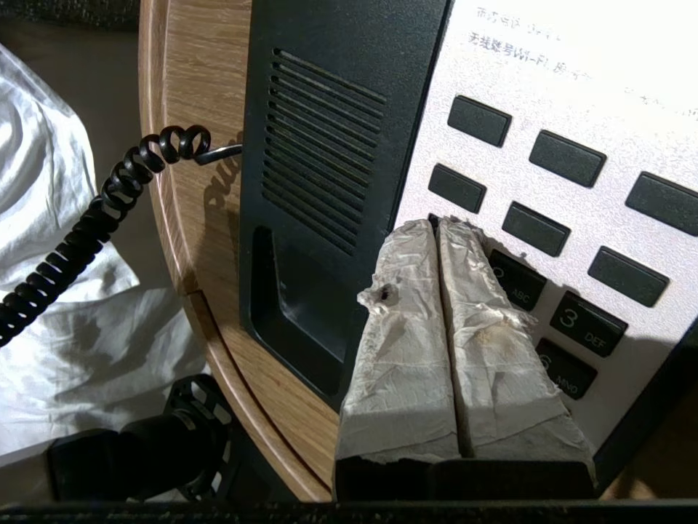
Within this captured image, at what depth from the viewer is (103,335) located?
25.16 inches

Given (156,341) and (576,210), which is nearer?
(576,210)

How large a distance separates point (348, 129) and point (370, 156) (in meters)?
0.010

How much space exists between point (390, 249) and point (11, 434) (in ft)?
2.530

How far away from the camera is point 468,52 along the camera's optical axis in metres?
0.101

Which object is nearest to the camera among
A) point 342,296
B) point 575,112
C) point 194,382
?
point 575,112

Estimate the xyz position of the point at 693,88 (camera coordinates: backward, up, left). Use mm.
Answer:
(-76, 30, -60)

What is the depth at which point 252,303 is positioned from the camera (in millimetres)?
198

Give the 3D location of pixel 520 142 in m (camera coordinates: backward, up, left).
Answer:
(-0.099, 0.026, -0.038)

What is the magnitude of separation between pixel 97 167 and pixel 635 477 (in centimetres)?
57.5

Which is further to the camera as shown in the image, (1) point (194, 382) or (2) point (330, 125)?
(1) point (194, 382)

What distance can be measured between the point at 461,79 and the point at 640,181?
4.4cm

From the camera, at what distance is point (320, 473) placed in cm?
25.8

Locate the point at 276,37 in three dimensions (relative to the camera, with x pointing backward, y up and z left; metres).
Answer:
(-0.136, 0.064, 0.020)

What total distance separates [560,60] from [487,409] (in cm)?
6.8

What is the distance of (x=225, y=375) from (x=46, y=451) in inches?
10.95

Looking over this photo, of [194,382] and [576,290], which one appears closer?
[576,290]

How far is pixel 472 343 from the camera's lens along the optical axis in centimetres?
8.4

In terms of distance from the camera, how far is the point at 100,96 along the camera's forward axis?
53.6cm

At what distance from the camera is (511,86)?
3.81 inches

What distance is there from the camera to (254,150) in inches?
6.27

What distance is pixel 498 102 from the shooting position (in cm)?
10.0

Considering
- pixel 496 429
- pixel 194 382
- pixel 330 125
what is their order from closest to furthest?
pixel 496 429, pixel 330 125, pixel 194 382
